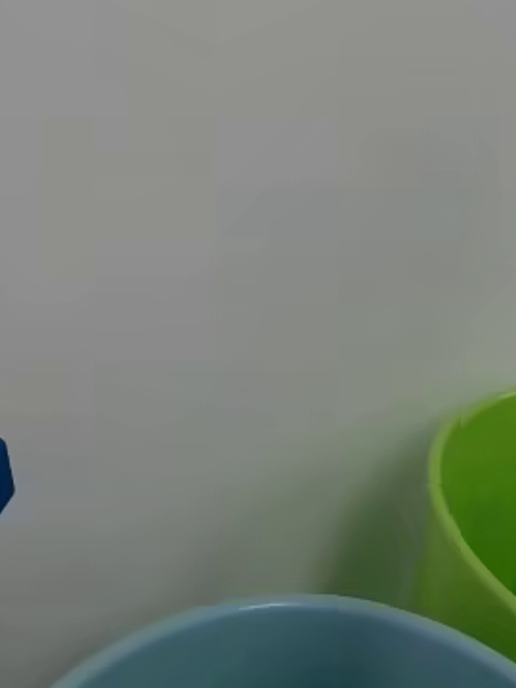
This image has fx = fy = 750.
the spot at column 115, row 385/the spot at column 451, row 398 farther from lens:
spot at column 451, row 398
depth reading for the spot at column 125, row 129 (centimeters):
21.6
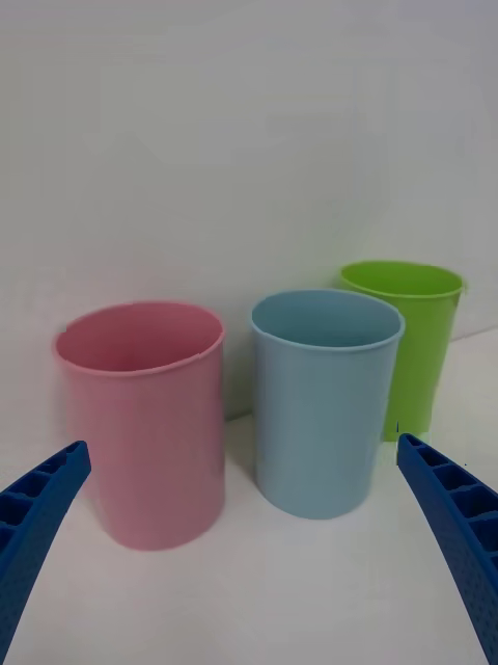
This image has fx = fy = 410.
the green bin near column 416, row 333/the blue bin near column 325, row 400 farther from lens:
green bin
depth reading for the pink bin near column 143, row 421 (centimeters):
35.3
